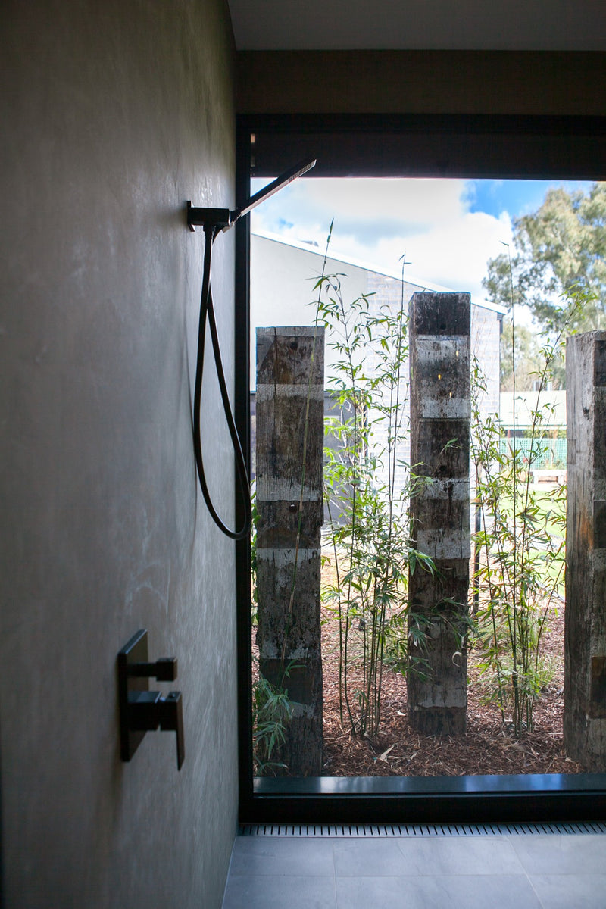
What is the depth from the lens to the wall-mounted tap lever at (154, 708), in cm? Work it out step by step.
Edge pixels: (143, 629), (179, 769)
Physical size across the view ~ 19.2 cm
Size in the image = sqrt((179 - 143)**2 + (769 - 629)**2) = 145 px
Focal length ~ 580 px
Distance = focal length * physical size / size in the image = 580 * 19.2 / 145 = 76.8 cm
